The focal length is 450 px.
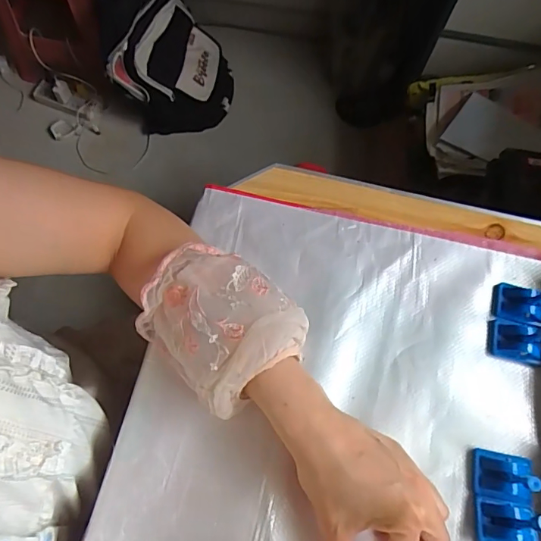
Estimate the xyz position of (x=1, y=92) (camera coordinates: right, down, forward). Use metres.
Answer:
(-0.956, -0.634, 1.525)

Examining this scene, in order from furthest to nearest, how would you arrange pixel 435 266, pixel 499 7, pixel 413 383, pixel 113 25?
1. pixel 113 25
2. pixel 499 7
3. pixel 435 266
4. pixel 413 383

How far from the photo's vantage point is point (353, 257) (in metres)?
0.441

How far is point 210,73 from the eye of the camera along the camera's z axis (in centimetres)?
138.0

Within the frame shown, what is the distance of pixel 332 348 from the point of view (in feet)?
1.343

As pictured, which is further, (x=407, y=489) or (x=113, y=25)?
(x=113, y=25)

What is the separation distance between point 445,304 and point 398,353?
6.9cm

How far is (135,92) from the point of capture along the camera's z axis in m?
1.279

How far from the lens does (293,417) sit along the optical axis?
329mm

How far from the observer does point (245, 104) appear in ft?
4.789

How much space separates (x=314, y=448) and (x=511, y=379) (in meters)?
0.207

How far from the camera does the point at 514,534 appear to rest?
35.3 cm

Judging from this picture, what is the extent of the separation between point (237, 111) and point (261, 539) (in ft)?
4.282

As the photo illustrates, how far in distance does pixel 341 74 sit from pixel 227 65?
1.242 feet

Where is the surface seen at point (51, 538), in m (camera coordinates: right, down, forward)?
(-0.171, 0.209, 0.347)

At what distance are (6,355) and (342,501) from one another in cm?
24.5

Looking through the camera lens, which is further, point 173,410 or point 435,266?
point 435,266

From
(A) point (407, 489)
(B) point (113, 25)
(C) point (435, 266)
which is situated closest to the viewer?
(A) point (407, 489)

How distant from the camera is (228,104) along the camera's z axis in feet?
4.713

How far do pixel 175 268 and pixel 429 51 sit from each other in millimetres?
1024

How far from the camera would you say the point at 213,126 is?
1423mm

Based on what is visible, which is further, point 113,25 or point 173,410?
point 113,25

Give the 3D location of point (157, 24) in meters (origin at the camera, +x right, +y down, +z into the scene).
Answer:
(-0.316, -0.685, 1.223)
